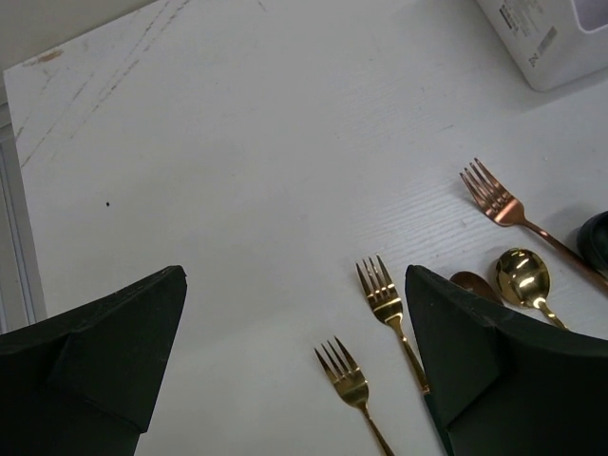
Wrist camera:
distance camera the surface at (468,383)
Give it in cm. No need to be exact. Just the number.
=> 9
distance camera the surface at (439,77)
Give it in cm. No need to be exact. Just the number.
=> 34
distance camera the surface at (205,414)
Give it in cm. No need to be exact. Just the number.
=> 29
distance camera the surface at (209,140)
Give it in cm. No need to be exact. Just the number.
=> 35
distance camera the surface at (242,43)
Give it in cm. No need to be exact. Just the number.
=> 37
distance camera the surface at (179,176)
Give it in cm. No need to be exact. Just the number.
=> 35
